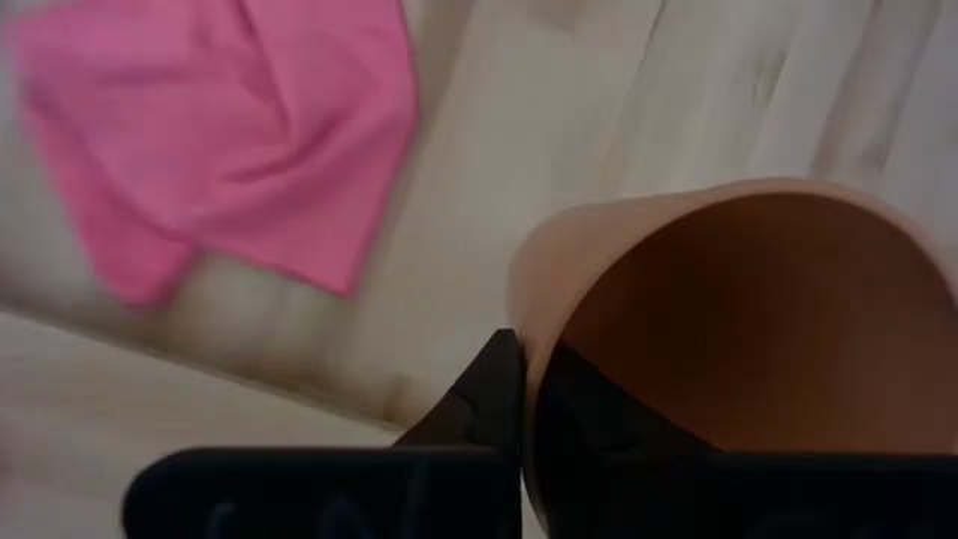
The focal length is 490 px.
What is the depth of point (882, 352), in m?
0.105
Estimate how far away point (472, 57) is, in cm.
31.1
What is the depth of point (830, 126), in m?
0.330
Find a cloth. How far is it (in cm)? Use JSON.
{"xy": [217, 110], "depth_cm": 27.8}
